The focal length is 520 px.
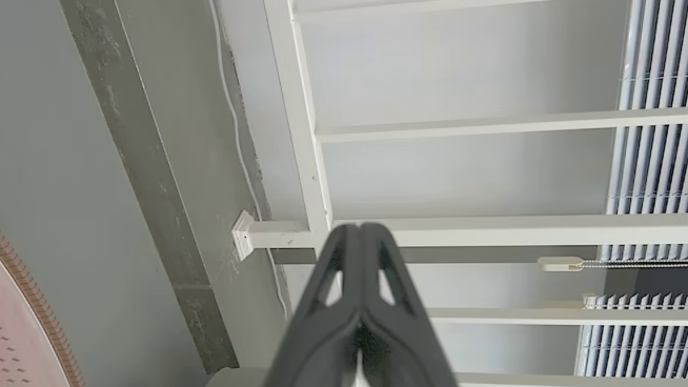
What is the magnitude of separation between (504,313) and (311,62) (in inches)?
24.48

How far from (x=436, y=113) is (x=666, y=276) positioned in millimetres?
544

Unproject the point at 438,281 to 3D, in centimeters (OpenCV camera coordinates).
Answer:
(22.0, 20.5, 119.8)

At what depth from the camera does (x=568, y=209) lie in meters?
1.111

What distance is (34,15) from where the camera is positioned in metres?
0.609

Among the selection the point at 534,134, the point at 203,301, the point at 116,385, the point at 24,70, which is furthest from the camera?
the point at 534,134

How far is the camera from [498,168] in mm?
1091

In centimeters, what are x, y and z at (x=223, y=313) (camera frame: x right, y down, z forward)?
(-21.3, 21.4, 90.5)

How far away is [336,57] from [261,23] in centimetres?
15.8

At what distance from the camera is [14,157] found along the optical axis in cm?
57.2

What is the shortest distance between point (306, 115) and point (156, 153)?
0.772 ft

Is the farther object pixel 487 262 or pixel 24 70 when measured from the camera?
pixel 487 262

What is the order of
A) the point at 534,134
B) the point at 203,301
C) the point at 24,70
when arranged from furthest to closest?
the point at 534,134 > the point at 203,301 > the point at 24,70

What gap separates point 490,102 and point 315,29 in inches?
14.68

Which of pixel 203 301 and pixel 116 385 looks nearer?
pixel 116 385

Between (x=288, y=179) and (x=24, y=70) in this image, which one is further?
(x=288, y=179)

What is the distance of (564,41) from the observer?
3.112 ft

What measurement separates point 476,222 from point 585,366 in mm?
440

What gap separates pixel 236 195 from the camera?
98.3 cm

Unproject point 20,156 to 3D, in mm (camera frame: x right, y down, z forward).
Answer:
(-370, -43, 581)

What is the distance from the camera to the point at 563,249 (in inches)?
40.03

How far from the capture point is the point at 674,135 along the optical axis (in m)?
0.803

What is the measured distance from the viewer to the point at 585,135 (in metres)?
1.021
